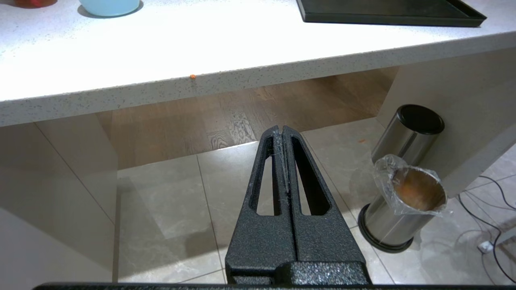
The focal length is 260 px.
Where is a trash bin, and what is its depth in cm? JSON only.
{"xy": [414, 129], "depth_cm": 111.5}
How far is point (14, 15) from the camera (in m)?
0.428
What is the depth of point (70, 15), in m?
0.439
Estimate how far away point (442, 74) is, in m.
1.144
